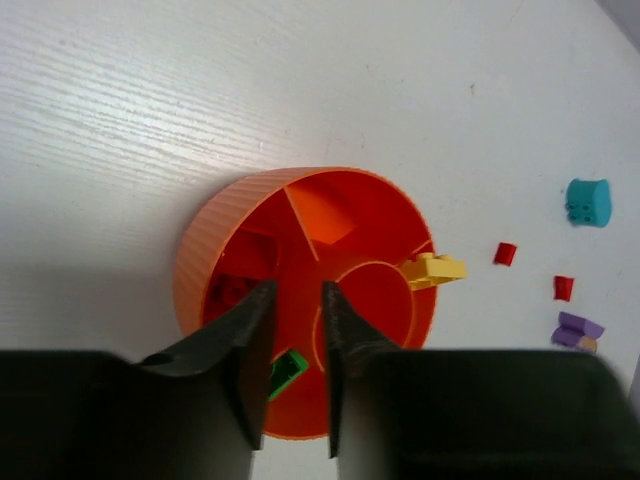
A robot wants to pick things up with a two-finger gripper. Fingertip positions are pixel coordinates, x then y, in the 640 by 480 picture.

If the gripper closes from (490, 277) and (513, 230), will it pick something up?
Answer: Yes

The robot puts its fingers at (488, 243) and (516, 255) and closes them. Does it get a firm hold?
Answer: Yes

